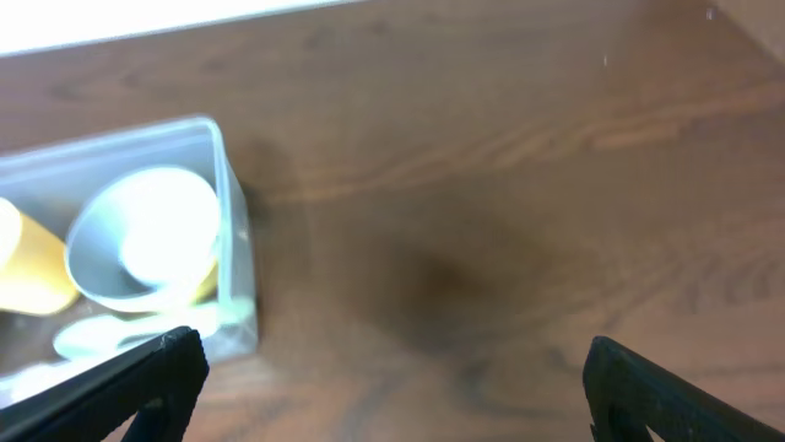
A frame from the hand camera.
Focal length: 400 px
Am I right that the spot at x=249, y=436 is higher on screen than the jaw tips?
No.

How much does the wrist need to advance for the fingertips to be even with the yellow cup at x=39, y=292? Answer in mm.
The gripper's remaining advance to be level with the yellow cup at x=39, y=292 is 185 mm.

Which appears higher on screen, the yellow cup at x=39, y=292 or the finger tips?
The yellow cup at x=39, y=292 is higher in the shot.

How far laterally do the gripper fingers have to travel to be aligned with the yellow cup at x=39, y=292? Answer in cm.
The lateral move that lines the hand up with the yellow cup at x=39, y=292 is 27.7 cm to the left.

